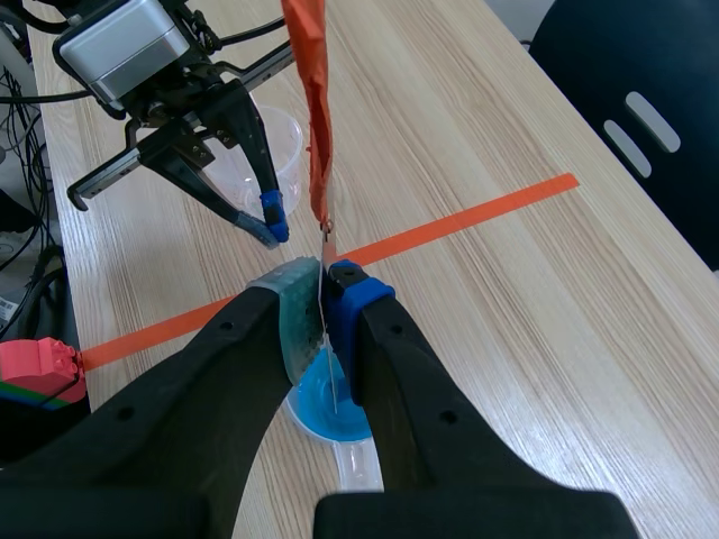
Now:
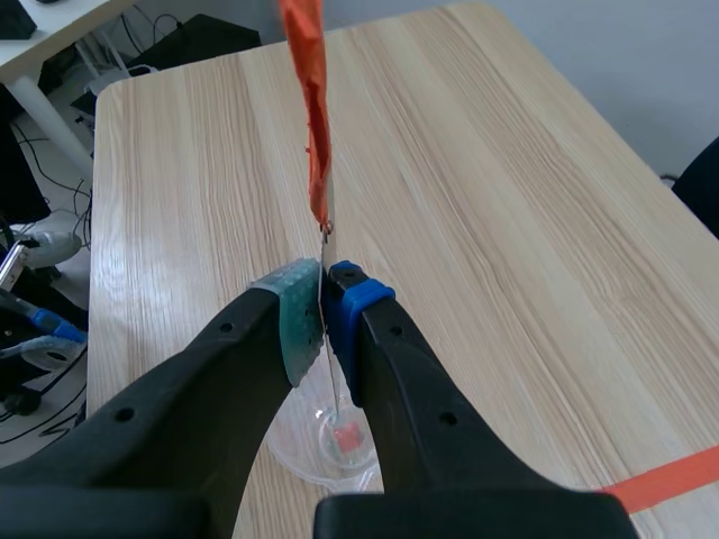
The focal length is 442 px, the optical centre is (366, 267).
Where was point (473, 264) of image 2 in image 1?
[363, 91]
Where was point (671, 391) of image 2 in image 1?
[499, 164]
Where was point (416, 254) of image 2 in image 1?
hidden
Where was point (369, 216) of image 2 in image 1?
hidden
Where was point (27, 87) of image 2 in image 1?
out of view
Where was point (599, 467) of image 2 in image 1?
[446, 210]
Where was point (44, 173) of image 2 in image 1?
out of view
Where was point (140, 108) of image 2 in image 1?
out of view
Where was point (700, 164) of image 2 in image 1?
[545, 26]
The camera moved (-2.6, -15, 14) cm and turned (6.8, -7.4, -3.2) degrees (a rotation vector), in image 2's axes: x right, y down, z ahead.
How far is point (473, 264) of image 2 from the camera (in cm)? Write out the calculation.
In image 1: (363, 91)
Lens distortion: small
Corrected for the turn = (363, 91) rotated by (-6.8, 7.4, 3.2) degrees = (428, 150)
Disparity in y = 150 − 264 = -114 px
Pixels from centre = 150 − 267 = -117 px
Depth = (focal length × move down − pixels from centre × move ahead) / disparity = (442 × (-15) − (-117) × 14) / (-114) = (-6630 − (-1638)) / (-114) = -4992 / (-114) = 43.8 cm
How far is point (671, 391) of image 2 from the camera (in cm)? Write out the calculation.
In image 1: (499, 164)
Lens distortion: small
Corrected for the turn = (499, 164) rotated by (-6.8, 7.4, 3.2) degrees = (565, 224)
Disparity in y = 224 − 391 = -167 px
Pixels from centre = 224 − 267 = -43 px
Depth = (focal length × move down − pixels from centre × move ahead) / disparity = (442 × (-15) − (-43) × 14) / (-167) = (-6630 − (-602)) / (-167) = -6028 / (-167) = 36.1 cm
